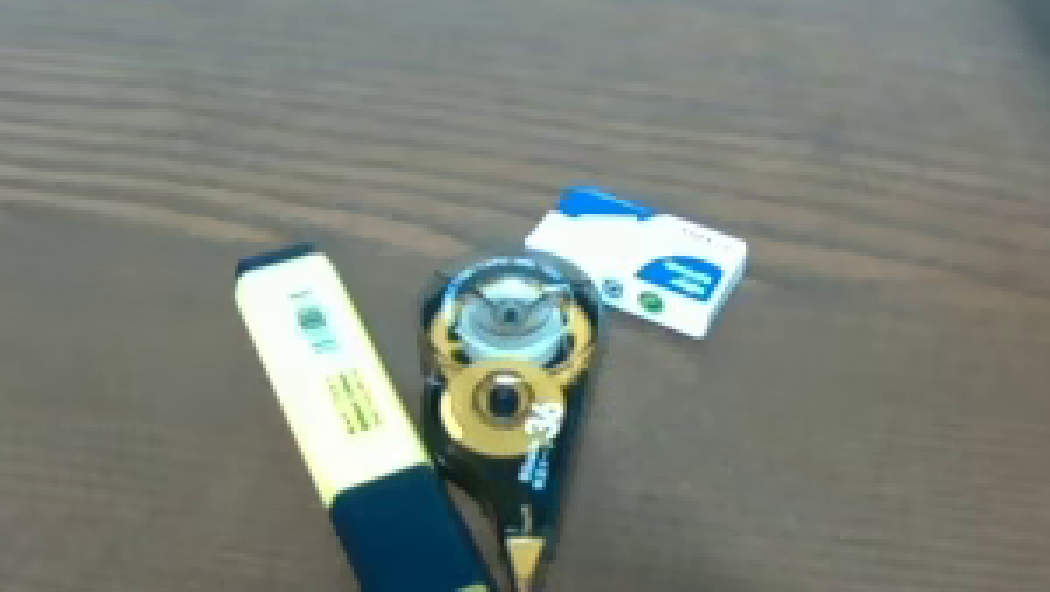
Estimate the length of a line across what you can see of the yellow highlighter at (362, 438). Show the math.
Actual span ≈ 2.3 cm
Edge pixels: (309, 465), (403, 418)
Span in the image = √((403 - 309)² + (465 - 418)²) = 105 px
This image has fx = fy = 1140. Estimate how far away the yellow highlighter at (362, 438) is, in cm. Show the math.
Depth = focal length · actual span / span in the image = 1140 · 2.3 / 105 = 25.0 cm
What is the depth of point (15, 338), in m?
0.286
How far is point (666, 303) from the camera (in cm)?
29.7
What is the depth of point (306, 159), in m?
0.340
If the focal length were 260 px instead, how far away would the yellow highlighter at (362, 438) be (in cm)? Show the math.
Depth = focal length · actual span / span in the image = 260 · 2.3 / 105 = 5.7 cm
